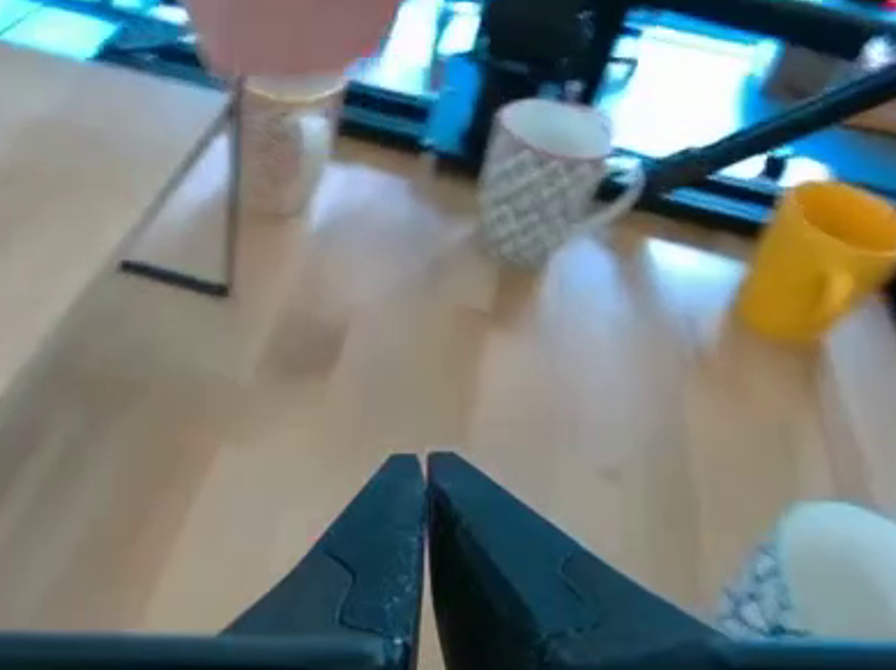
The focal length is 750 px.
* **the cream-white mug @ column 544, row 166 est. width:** 10.7 cm
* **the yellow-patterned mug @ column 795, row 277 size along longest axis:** 11.8 cm
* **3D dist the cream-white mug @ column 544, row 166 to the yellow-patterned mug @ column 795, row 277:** 19.9 cm
